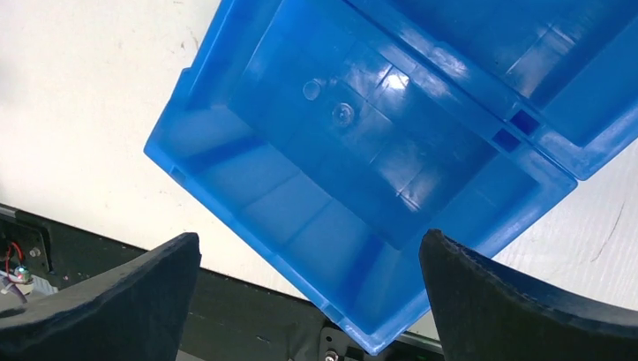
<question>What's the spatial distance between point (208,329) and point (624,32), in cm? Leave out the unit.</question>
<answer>46.9</answer>
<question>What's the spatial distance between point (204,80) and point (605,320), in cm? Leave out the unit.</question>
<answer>29.8</answer>
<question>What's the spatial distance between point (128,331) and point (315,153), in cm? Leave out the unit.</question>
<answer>25.6</answer>
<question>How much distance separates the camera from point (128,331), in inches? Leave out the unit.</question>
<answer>3.5</answer>
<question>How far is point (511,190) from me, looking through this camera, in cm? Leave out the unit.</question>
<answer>19.2</answer>
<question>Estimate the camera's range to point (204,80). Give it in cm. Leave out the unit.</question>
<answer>30.5</answer>
